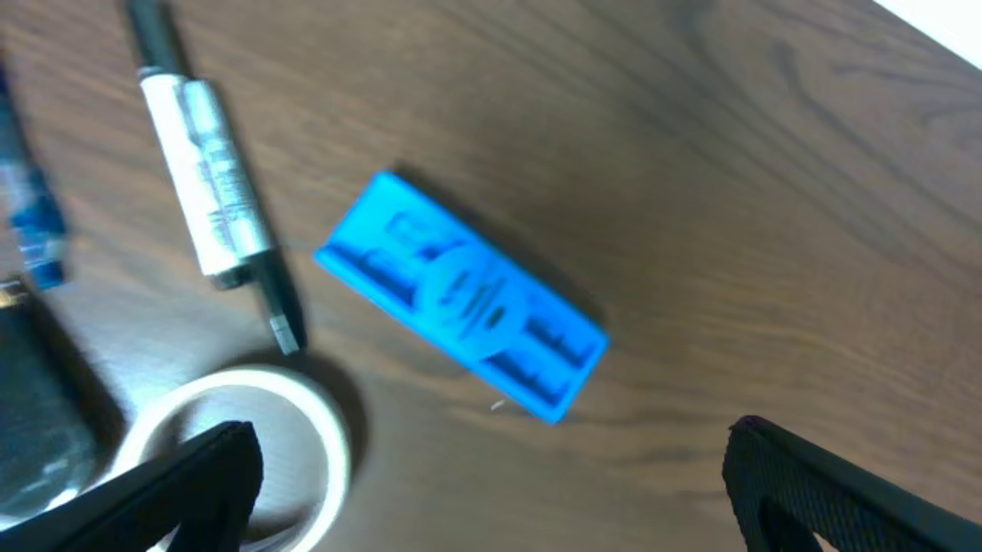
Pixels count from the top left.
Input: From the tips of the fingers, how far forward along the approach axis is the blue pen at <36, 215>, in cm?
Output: The blue pen at <36, 215>: 13.5cm.
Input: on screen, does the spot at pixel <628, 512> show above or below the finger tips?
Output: In the camera image, the spot at pixel <628, 512> is below the finger tips.
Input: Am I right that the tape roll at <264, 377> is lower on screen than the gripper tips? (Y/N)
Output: N.
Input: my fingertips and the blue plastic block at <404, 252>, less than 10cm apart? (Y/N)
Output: N
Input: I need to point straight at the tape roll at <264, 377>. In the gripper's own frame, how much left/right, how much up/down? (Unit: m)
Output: Move the gripper 0.097m left and 0.059m down.
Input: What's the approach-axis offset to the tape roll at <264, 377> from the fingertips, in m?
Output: 0.105m in the pointing direction.
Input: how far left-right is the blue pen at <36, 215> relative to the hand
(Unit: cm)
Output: From here, 19.9cm left.
